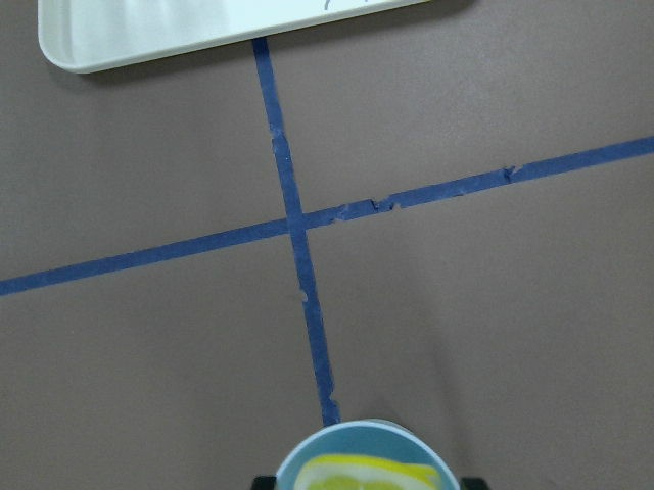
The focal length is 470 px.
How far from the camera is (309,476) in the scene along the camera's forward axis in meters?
0.21

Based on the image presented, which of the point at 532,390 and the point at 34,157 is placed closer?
the point at 532,390

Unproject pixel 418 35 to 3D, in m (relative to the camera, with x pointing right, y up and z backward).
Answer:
(0.057, 0.133, -0.300)

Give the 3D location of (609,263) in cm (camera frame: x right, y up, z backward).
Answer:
(15.5, -1.1, -26.1)

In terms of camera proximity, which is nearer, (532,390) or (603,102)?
(532,390)

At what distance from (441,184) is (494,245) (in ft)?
0.15

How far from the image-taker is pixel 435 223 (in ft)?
0.91

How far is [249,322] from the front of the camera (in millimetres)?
279

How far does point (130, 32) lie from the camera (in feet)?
1.07

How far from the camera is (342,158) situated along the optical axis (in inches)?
11.46

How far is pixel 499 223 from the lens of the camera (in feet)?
0.89

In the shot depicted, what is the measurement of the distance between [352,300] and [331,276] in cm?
1.9

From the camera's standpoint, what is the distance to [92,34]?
32.9 centimetres

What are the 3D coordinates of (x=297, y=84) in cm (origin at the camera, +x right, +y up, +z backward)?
(-2.0, 10.3, -30.4)

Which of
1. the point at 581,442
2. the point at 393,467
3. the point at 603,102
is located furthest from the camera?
the point at 603,102

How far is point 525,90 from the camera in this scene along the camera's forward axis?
28.5 centimetres

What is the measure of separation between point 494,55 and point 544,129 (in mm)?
56

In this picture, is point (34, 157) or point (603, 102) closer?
point (603, 102)

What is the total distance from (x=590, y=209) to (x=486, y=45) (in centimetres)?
11.8

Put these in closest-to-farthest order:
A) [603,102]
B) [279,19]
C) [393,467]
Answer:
[393,467] → [603,102] → [279,19]

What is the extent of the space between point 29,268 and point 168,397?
0.415 feet

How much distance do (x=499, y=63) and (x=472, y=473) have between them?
237 mm

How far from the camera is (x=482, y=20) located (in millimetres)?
297
